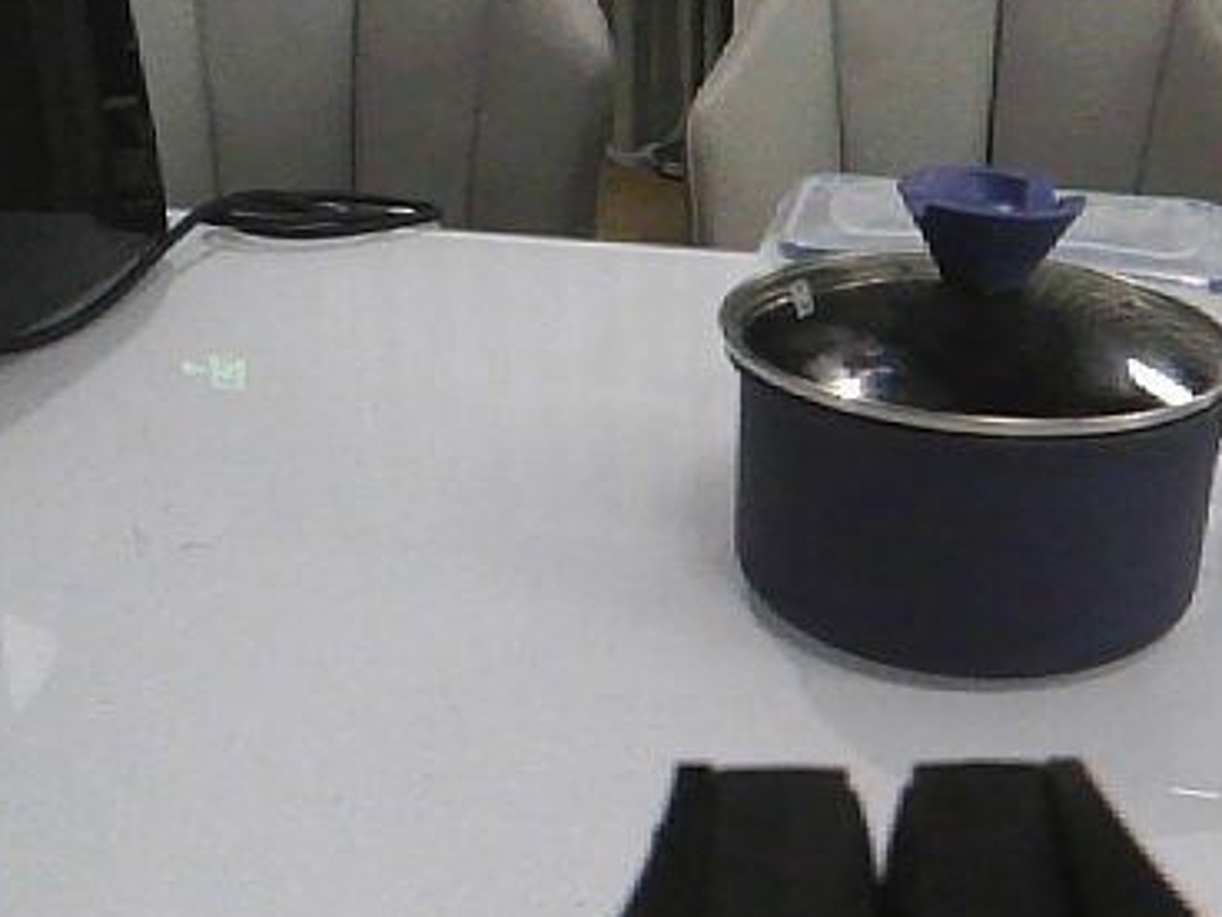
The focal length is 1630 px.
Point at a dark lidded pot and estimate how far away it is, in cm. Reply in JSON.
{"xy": [984, 466], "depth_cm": 47.3}
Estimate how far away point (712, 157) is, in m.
1.282
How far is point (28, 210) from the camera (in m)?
0.713
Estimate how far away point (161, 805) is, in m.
0.431
